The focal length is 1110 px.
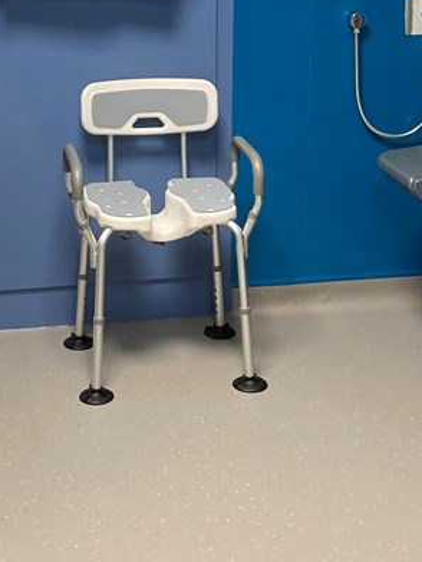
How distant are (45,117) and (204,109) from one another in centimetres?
48

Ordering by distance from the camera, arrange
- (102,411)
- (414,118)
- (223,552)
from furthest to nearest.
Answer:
(414,118) > (102,411) > (223,552)

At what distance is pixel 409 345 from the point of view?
3.49 metres

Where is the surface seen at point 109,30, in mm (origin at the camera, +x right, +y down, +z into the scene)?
(-300, -747, 3269)

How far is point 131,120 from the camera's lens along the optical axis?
3303 mm

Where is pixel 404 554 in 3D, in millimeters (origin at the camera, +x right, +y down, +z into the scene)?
(410, 580, 2538)

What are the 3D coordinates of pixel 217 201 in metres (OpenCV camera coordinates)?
(0.02, -0.22, 3.09)

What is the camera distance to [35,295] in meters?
3.50

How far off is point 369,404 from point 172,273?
30.4 inches

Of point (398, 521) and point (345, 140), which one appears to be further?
point (345, 140)

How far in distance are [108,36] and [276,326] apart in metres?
1.06

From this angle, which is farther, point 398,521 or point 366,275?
point 366,275

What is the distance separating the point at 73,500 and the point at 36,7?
142cm

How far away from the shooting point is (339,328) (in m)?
3.60

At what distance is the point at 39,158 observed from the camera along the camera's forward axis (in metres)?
3.35

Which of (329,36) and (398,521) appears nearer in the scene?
(398,521)

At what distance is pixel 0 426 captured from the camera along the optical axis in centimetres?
299

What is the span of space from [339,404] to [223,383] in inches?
13.1

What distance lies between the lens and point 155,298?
3.58m

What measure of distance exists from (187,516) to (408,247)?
1493 mm

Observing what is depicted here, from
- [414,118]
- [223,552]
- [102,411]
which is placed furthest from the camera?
[414,118]

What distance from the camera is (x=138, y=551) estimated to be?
2.52 m

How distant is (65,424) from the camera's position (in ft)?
9.88
